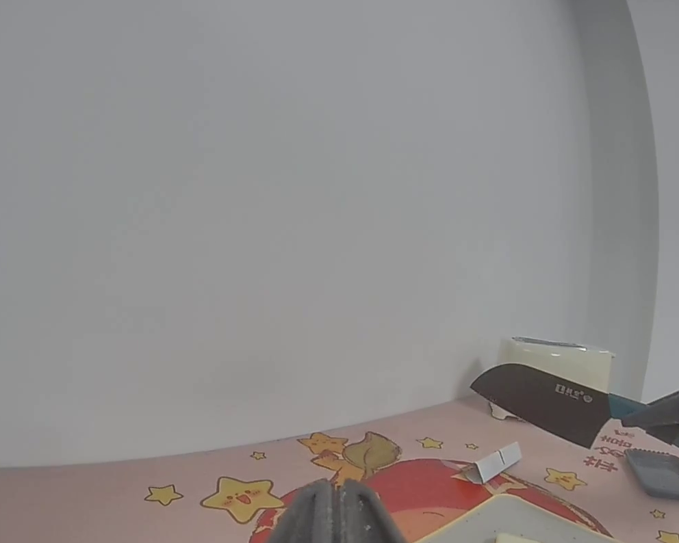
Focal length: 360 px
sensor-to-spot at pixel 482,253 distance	805 millimetres
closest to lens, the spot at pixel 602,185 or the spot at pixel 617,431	The spot at pixel 617,431
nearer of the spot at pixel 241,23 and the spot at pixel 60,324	The spot at pixel 60,324
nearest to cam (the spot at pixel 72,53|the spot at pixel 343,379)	The spot at pixel 72,53
